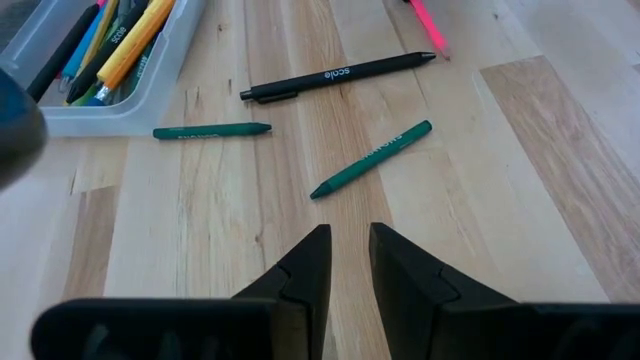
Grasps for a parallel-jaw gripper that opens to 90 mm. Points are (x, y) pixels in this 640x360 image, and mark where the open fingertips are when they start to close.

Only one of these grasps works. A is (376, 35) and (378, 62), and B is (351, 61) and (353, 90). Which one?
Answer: B

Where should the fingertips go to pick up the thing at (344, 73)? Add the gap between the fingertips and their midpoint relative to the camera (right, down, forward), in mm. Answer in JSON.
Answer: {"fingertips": [[333, 65], [340, 94]], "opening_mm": 32, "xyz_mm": [11, -77, 240]}

